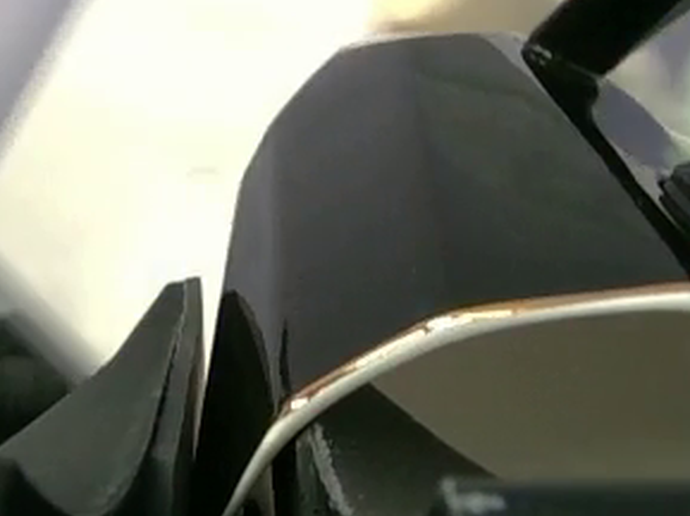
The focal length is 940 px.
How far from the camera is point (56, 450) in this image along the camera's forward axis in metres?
0.078

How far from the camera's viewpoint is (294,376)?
3.88 inches

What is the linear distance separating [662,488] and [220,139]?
0.603 meters

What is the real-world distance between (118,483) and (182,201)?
0.599 meters

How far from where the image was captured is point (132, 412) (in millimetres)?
88

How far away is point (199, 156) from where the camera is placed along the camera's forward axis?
634 millimetres

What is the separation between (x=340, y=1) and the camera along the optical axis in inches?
23.59

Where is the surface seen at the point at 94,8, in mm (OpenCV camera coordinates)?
(-214, -213, 770)

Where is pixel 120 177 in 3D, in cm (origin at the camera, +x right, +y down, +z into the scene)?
(-16.6, -5.9, 67.9)

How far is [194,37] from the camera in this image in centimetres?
67.8

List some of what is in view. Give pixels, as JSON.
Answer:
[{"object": "black cup", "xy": [490, 192]}]

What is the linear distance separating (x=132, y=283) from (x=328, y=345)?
21.94 inches

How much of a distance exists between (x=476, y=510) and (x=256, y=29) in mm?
631

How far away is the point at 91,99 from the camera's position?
73.0 cm

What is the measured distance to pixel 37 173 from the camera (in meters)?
0.743
